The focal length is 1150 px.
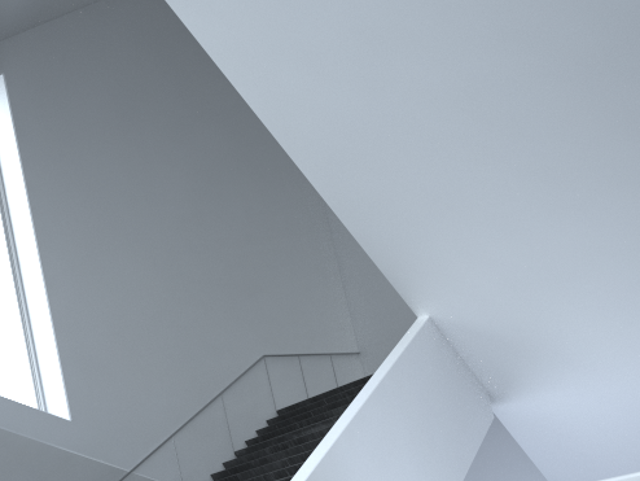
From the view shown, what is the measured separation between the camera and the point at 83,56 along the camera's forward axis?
68.9 ft

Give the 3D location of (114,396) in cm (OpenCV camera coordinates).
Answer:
(-337, 256, 1878)

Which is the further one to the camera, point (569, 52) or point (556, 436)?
point (556, 436)

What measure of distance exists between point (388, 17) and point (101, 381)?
9.73 metres

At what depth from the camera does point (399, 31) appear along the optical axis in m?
11.2

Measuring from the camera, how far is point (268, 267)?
23.4 m

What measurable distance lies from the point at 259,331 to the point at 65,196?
5.00 meters

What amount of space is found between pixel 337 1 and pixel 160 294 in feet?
33.7

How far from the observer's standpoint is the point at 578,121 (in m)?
11.1

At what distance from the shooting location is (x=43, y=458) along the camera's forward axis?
17.2 metres

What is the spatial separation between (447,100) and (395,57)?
69 centimetres

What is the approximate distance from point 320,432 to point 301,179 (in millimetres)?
8533

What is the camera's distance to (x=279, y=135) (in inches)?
542

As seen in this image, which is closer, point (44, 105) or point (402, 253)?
point (402, 253)

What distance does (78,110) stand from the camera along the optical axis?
2040cm

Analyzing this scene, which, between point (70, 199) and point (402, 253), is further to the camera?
point (70, 199)

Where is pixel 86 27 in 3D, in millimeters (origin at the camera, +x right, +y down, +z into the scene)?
(-4256, -3849, 21319)

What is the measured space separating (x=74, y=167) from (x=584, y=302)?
977 centimetres

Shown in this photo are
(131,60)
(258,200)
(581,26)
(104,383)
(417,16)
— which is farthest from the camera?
(258,200)

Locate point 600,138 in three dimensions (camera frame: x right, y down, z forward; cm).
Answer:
(270, -98, 1111)

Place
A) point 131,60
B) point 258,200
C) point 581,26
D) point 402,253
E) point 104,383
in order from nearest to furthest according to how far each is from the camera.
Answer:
point 581,26, point 402,253, point 104,383, point 131,60, point 258,200

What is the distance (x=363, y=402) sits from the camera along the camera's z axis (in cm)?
1321

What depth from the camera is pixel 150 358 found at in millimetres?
19760
